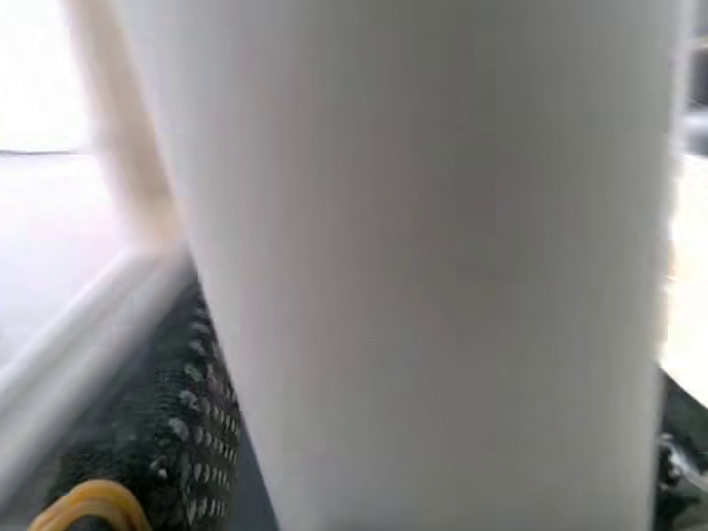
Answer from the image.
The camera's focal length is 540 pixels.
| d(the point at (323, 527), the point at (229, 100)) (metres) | 0.046 |
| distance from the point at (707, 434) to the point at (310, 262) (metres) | 0.049 |
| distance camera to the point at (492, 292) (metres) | 0.052 |
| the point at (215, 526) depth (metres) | 0.065 |
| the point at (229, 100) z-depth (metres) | 0.049 |
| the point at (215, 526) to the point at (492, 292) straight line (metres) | 0.044 |
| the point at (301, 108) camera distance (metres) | 0.047 |
